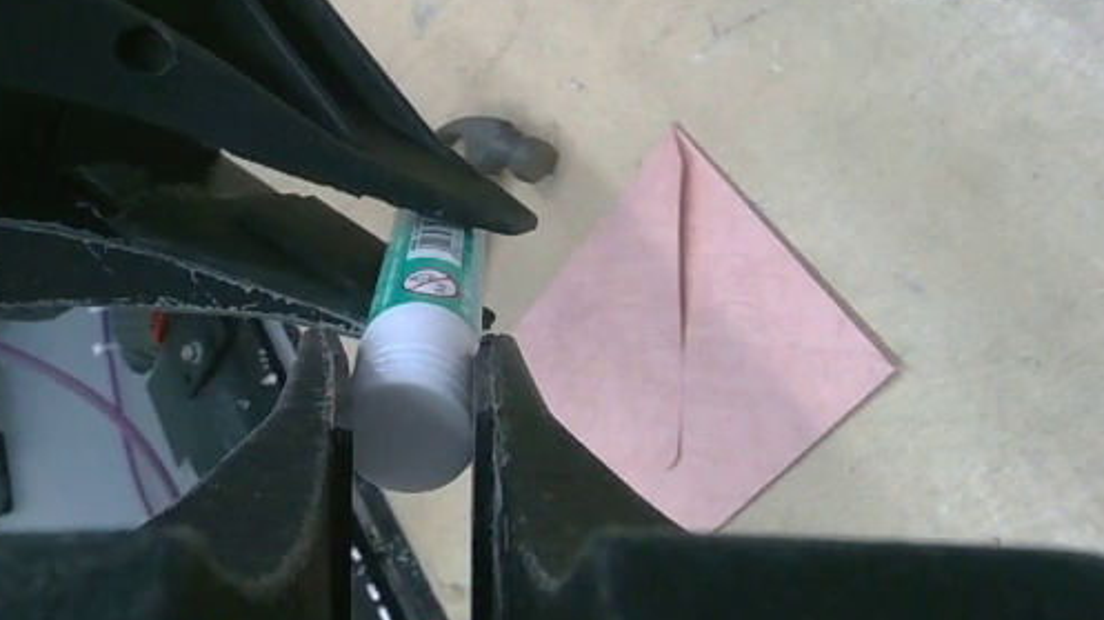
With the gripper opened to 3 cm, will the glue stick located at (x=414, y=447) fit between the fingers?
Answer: yes
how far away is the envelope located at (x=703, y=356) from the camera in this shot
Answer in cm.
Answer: Roughly 32.8 cm from the viewpoint.
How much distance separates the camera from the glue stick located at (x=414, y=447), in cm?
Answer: Around 13.6 cm.
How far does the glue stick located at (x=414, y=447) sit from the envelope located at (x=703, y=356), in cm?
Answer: 21.4 cm or so.
